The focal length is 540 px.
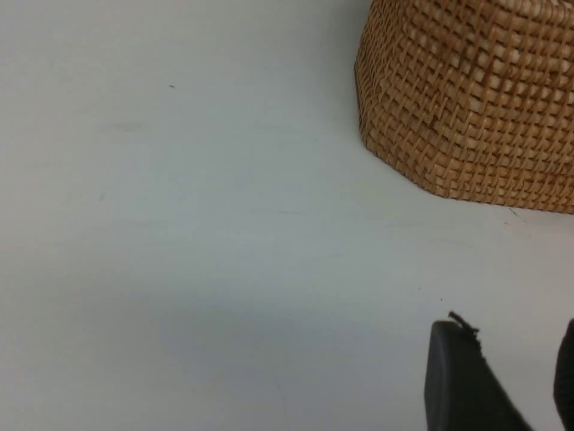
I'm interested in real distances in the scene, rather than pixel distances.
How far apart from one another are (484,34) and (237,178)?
0.144 meters

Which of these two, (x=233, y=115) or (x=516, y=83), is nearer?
(x=516, y=83)

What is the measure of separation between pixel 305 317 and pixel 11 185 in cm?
15.3

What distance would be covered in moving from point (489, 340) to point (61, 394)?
0.608 ft

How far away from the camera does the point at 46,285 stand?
229 millimetres

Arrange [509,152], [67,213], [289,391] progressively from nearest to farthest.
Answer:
1. [289,391]
2. [67,213]
3. [509,152]

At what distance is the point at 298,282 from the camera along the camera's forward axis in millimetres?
255

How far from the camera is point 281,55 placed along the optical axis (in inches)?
15.72

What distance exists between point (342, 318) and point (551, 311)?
114 millimetres

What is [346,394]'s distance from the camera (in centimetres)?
21.9

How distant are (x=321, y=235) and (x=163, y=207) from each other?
3.19 inches

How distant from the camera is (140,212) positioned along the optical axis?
267mm

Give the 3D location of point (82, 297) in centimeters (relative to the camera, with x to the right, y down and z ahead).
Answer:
(-8.5, 3.4, 22.8)

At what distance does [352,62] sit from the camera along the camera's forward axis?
41.4 cm

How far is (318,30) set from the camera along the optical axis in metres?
0.439

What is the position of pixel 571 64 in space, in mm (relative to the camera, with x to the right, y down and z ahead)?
(138, -73, 259)

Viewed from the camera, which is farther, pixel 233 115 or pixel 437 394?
pixel 233 115

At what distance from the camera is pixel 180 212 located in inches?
10.69

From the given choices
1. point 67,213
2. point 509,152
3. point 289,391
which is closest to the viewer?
point 289,391

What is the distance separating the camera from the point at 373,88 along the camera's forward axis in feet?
1.076

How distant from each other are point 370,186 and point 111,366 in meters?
0.174

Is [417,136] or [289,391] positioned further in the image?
[417,136]

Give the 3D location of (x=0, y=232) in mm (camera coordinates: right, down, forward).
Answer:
(-126, 8, 243)
